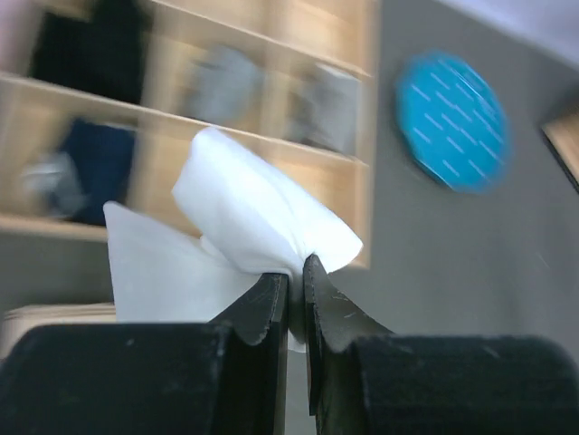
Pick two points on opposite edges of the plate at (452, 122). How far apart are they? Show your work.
Physical span ≈ 21.6 cm
Edges: (419, 56), (484, 187)
Apparent span = √((484 - 419)² + (187 - 56)²) = 146 px
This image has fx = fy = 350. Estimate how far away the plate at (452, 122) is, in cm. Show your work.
Depth = focal length × physical span / apparent span = 350 × 21.6 / 146 = 51.8 cm
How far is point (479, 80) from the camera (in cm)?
52.7
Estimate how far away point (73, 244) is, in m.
0.313
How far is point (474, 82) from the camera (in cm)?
52.8
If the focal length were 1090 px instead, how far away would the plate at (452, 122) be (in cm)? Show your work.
Depth = focal length × physical span / apparent span = 1090 × 21.6 / 146 = 161.3 cm
